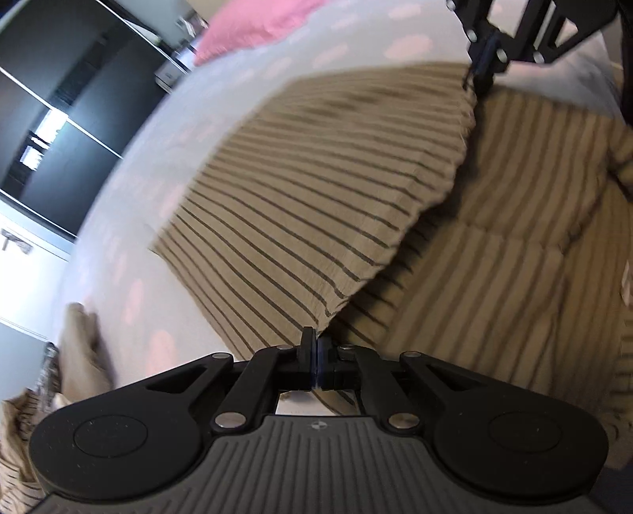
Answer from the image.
the spot at pixel x=185, y=102 vs the spot at pixel x=523, y=286 closest: The spot at pixel x=523, y=286
range to the spot at pixel x=408, y=482: 4.0 centimetres
distance camera to the spot at pixel x=249, y=372: 8.2 centimetres
the spot at pixel x=113, y=118 camera depth: 168.2 centimetres
the spot at pixel x=289, y=37 z distance from camera: 57.2 centimetres
the spot at pixel x=408, y=206 depth value: 16.2 centimetres
the spot at pixel x=408, y=206 / the spot at pixel x=113, y=118 distance: 251.8 centimetres
